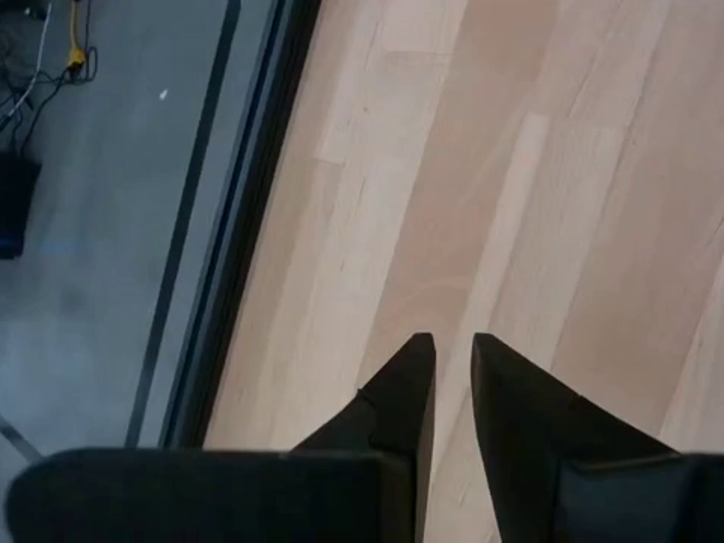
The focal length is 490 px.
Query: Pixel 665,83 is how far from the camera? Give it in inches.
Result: Depth: 7.6 inches.
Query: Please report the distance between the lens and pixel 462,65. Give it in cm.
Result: It's roughly 24.7 centimetres from the lens.
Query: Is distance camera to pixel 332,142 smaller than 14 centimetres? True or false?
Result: False
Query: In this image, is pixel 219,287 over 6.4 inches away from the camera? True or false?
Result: True
